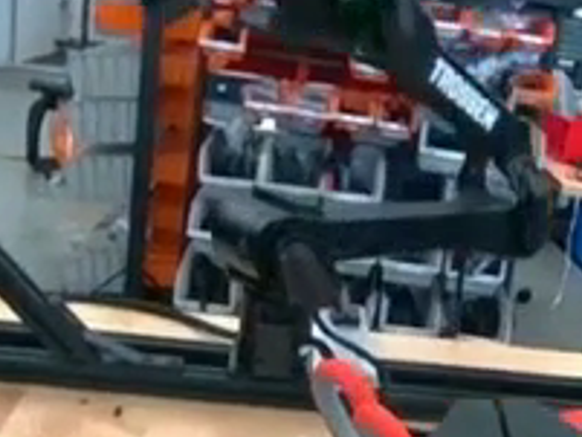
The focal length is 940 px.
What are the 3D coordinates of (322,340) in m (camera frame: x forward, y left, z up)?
(0.715, -0.026, -0.093)

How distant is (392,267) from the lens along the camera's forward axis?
2.26 meters

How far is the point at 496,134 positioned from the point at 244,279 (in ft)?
0.84

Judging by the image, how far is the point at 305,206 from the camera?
2.344ft

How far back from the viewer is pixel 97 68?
2.67m

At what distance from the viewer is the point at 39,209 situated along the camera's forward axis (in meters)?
3.54

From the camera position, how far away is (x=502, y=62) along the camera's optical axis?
2166 mm

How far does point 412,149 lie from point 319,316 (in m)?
1.55

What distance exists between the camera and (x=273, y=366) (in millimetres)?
711

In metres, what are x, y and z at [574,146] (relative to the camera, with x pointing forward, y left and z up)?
(2.445, -0.760, 0.194)

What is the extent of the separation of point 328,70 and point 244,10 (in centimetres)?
26.8

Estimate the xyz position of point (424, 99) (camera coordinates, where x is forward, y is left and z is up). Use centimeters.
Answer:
(74.9, -10.8, 9.4)

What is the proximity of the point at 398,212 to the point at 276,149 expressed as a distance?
5.082 feet

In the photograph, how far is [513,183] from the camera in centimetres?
81.3

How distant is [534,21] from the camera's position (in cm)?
219.0

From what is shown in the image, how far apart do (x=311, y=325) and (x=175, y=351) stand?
0.11 metres

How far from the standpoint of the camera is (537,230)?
82.2 centimetres
